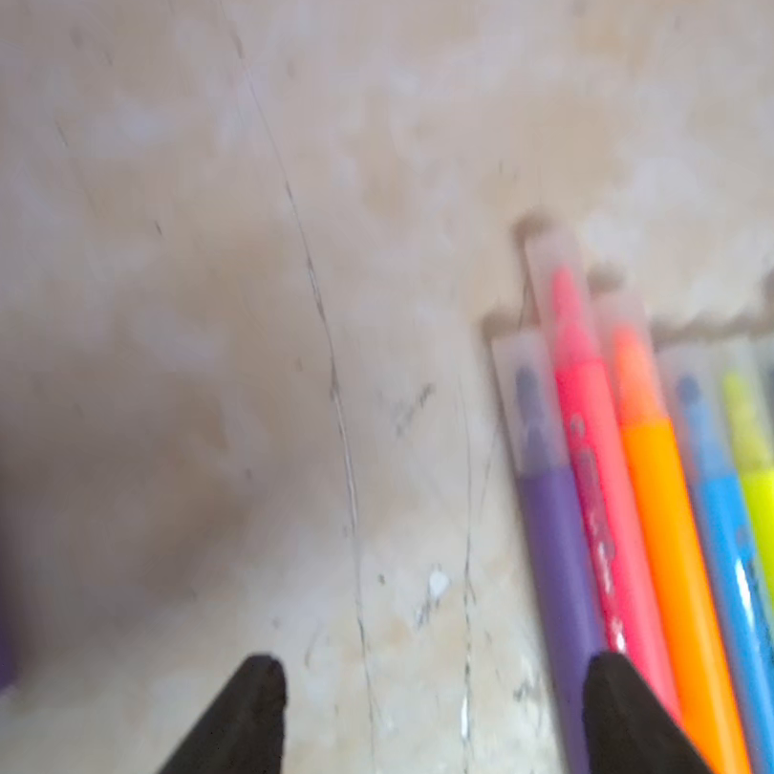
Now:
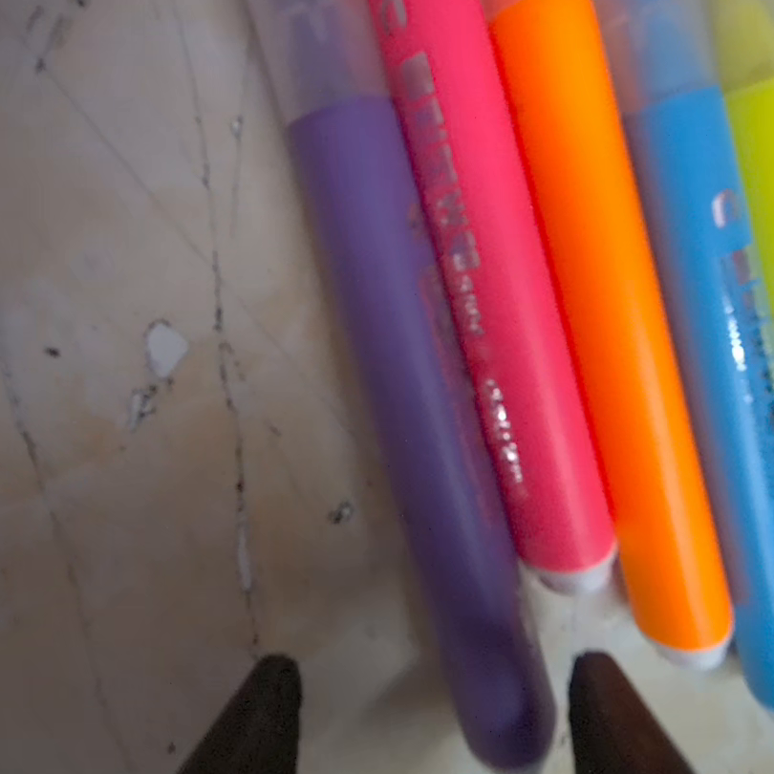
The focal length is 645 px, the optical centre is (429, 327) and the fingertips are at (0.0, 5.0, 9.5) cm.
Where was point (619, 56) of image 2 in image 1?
[685, 455]
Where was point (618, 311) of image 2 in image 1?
[685, 589]
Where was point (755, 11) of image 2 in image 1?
[752, 435]
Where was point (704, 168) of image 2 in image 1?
[730, 515]
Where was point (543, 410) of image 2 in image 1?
[644, 641]
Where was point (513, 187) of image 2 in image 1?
[632, 519]
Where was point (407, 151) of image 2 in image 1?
[578, 495]
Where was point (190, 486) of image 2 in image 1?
[440, 666]
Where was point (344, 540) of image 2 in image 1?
[521, 710]
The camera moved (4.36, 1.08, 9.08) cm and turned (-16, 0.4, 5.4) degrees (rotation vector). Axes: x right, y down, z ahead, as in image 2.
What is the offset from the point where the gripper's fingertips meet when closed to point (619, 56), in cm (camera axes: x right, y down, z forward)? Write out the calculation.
Match in image 1: (685, 455)
Lens distortion: small, but non-square pixels can throw off triangulation
Depth by eye ≈ 9.1 cm
Right of the camera ≈ 2.7 cm
Down from the camera ≈ -3.6 cm
Offset = (right, down, depth) - fingertips = (2.7, -3.6, 9.1) - (0.0, 5.0, 9.5) = (2.7, -8.6, -0.4) cm
If I closed now, would that point be between the fingertips? no
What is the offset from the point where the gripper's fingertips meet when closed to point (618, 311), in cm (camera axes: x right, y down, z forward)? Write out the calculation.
Match in image 1: (685, 589)
Lens distortion: small, but non-square pixels can throw off triangulation
Depth by eye ≈ 9.2 cm
Right of the camera = (x - centre x) × depth / focal length = (618 - 429) × 9.2 / 645 = 2.7 cm
Down from the camera = (y - centre y) × depth / focal length = (311 - 327) × 9.2 / 645 = -0.2 cm
Offset = (right, down, depth) - fingertips = (2.7, -0.2, 9.2) - (0.0, 5.0, 9.5) = (2.7, -5.2, -0.3) cm
If I closed now, would that point be between the fingertips? no
